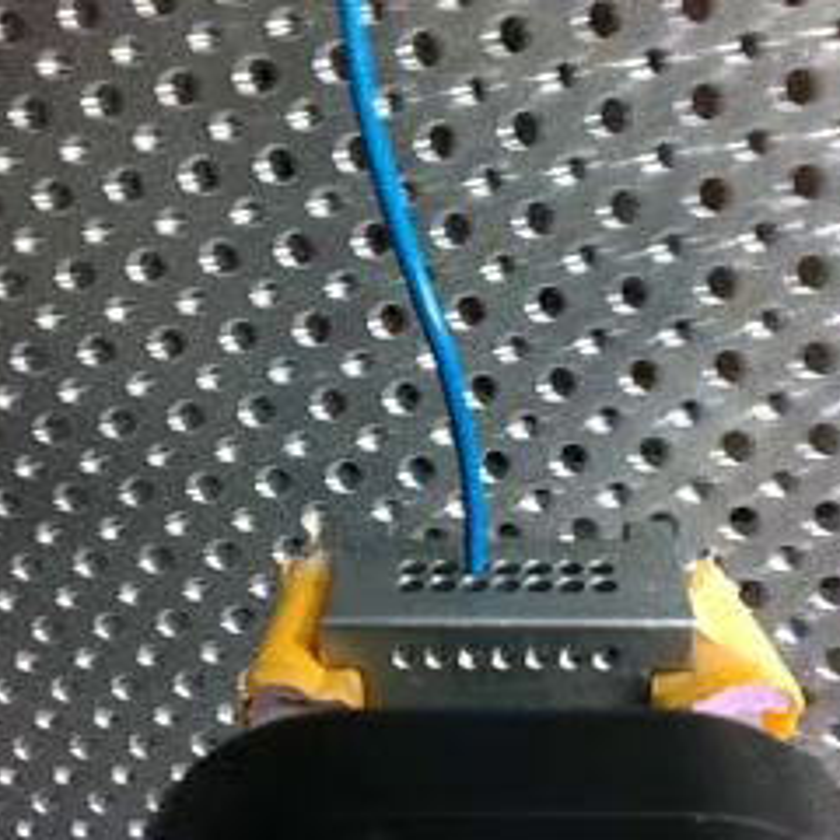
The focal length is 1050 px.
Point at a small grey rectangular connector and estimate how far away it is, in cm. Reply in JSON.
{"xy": [554, 631], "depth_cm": 12.3}
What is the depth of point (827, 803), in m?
0.085
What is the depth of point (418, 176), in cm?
24.8
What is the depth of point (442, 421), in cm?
26.7
